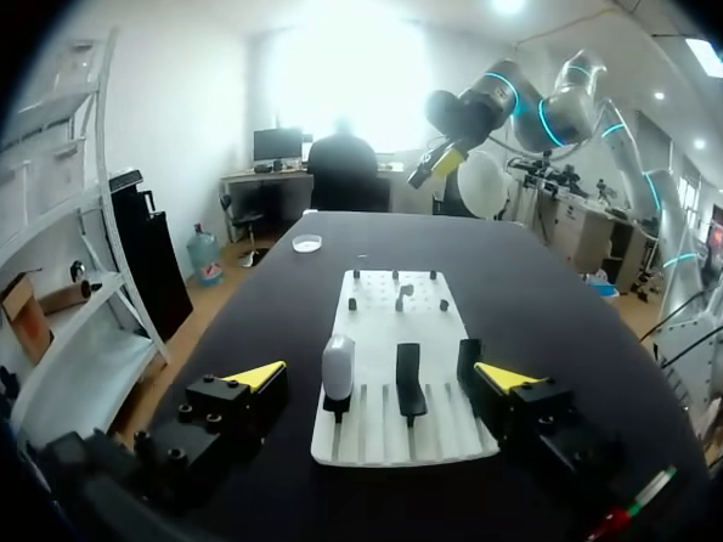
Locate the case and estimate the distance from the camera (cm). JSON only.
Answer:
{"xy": [339, 363], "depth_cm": 18.2}

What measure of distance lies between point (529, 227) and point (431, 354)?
2.401 m

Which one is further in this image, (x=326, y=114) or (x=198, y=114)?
(x=326, y=114)

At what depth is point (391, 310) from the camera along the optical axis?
32.3 cm

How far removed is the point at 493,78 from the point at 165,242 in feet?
5.346

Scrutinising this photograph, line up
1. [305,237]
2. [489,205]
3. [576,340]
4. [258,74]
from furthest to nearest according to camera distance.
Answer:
1. [258,74]
2. [489,205]
3. [305,237]
4. [576,340]

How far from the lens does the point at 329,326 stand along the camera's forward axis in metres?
0.306

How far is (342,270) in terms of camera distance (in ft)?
1.417

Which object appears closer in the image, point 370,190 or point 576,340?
point 576,340

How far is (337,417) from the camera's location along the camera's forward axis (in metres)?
0.190

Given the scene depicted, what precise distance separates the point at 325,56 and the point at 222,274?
255.9 centimetres

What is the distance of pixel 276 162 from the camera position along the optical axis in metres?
2.097

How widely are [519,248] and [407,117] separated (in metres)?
2.495

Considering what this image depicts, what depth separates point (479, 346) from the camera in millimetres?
213

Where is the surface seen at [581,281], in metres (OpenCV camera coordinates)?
(0.452, 0.020, 0.383)

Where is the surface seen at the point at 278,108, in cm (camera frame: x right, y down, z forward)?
(-101.0, -191.2, 247.8)

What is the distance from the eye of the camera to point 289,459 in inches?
6.18

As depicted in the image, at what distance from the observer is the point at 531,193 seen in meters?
1.950
